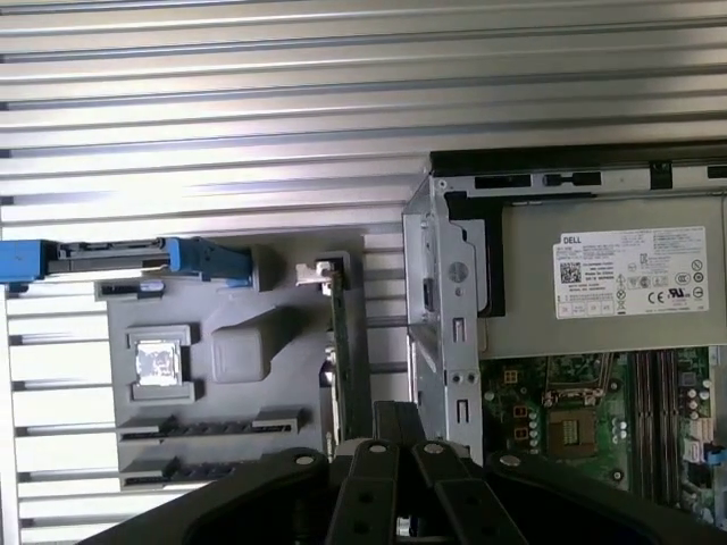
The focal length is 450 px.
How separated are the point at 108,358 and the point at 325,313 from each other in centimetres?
19.0

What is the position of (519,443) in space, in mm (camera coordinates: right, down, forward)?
(127, 136, 365)

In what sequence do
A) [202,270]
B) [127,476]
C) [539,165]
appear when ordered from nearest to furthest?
1. [539,165]
2. [202,270]
3. [127,476]

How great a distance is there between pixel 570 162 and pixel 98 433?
413mm

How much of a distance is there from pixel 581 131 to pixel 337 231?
0.219 metres

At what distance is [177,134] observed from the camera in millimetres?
377

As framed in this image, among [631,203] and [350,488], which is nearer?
[350,488]

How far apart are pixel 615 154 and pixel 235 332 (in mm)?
207

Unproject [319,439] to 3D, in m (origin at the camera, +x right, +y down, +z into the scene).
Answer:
(-0.037, 0.136, 0.375)

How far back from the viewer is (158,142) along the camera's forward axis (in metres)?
0.378

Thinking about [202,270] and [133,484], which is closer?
[202,270]

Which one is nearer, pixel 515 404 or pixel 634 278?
pixel 634 278

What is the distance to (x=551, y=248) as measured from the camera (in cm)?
22.2

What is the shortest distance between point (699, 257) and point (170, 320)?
1.191 feet

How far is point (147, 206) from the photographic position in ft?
1.242

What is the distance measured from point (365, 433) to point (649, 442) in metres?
0.232

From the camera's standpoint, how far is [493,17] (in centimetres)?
37.0

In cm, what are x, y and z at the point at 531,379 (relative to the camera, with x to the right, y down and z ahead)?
(13.6, 8.4, 36.4)

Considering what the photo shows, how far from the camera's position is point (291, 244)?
1.220 ft

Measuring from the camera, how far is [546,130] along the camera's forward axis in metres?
0.372

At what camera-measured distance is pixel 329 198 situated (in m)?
0.377

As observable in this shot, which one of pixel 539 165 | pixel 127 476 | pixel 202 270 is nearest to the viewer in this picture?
pixel 539 165

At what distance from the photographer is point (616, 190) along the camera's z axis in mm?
212
